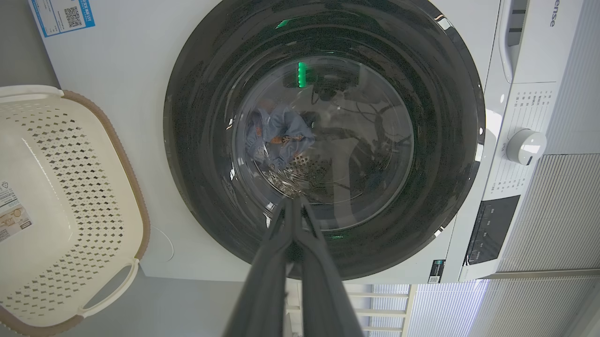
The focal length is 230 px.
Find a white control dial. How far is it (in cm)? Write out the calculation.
Pixel: (526, 148)
Edges: (509, 142), (543, 152)
Size in the image = sqrt((543 - 509)^2 + (152 - 142)^2) = 35 px
Actual size ≈ 4.5 cm
Distance = focal length * actual size / size in the image = 230 * 4.5 / 35 = 29.6 cm
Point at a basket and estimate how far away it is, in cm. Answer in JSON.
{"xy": [76, 223], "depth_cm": 37.9}
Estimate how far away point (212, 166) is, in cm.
34.2
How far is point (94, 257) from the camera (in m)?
0.354
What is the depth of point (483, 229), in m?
0.367
